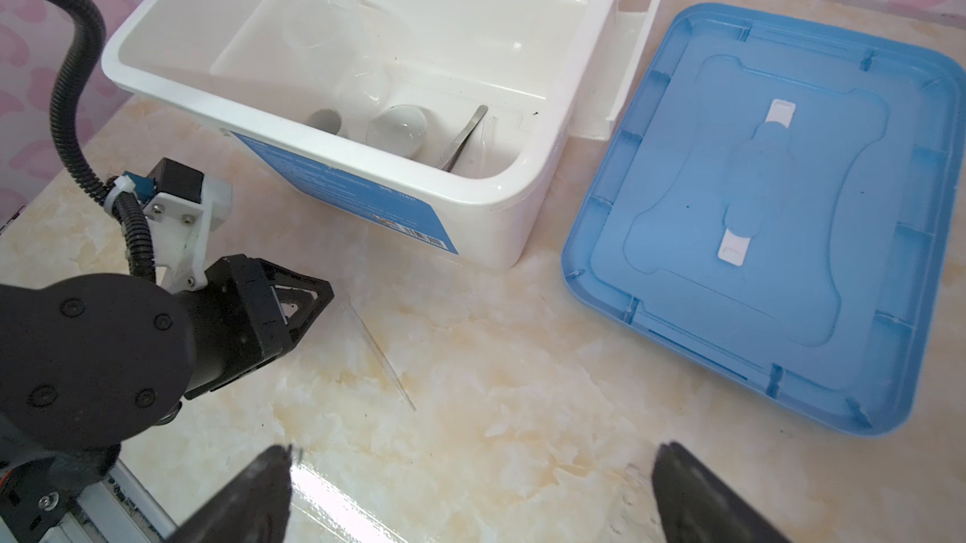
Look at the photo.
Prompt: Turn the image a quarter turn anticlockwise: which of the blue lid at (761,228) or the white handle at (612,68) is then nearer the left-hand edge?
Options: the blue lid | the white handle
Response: the white handle

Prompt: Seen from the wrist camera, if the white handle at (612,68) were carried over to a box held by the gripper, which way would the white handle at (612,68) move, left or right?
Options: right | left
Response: left

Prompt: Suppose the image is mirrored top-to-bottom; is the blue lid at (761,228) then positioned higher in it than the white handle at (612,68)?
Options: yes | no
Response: yes

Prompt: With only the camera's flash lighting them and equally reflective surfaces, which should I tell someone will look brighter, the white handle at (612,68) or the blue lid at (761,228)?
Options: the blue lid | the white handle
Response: the white handle

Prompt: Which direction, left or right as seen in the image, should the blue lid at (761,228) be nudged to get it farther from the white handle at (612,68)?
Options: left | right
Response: right

